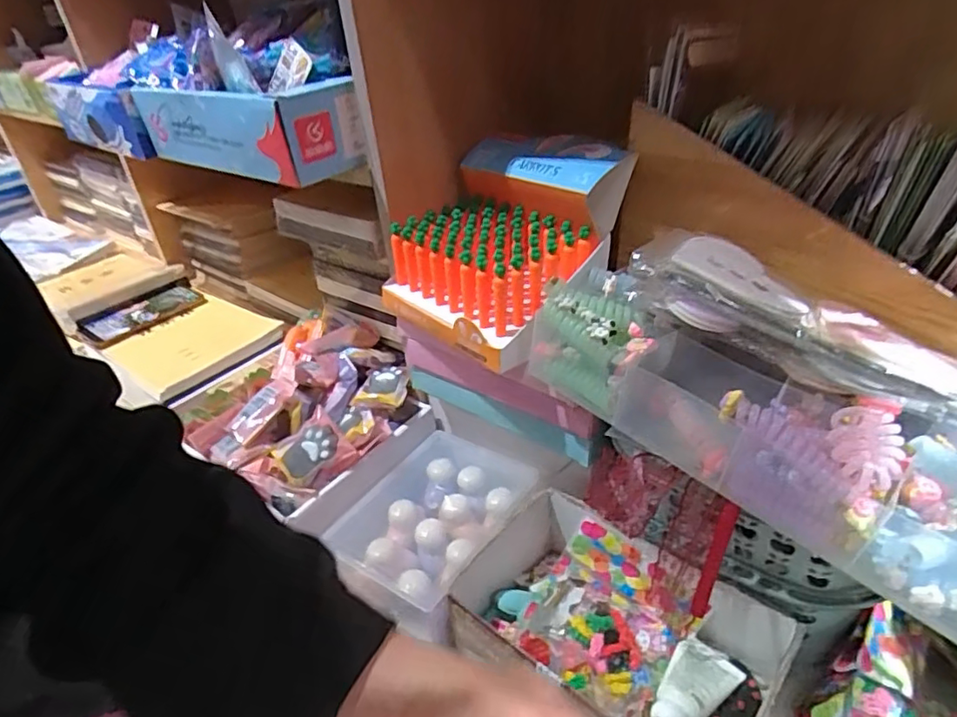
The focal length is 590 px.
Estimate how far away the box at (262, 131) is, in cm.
59.1
